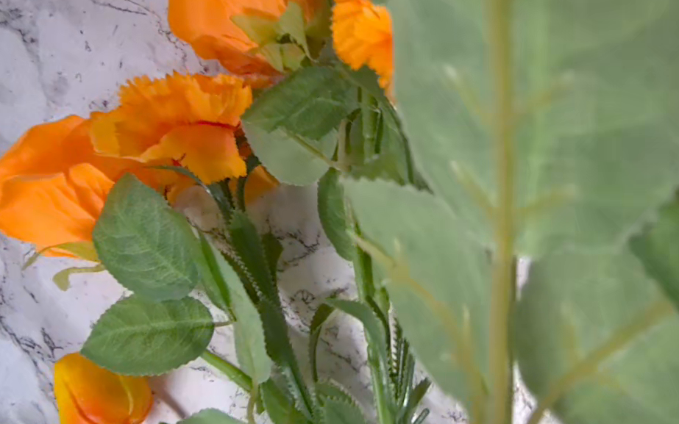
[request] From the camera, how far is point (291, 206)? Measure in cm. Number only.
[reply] 24.9
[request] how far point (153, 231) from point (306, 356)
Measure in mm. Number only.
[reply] 79
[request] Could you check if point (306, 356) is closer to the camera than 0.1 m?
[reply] no
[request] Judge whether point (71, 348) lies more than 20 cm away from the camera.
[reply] yes
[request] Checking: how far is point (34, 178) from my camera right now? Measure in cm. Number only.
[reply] 23.9
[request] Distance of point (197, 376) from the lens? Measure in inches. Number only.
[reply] 10.7
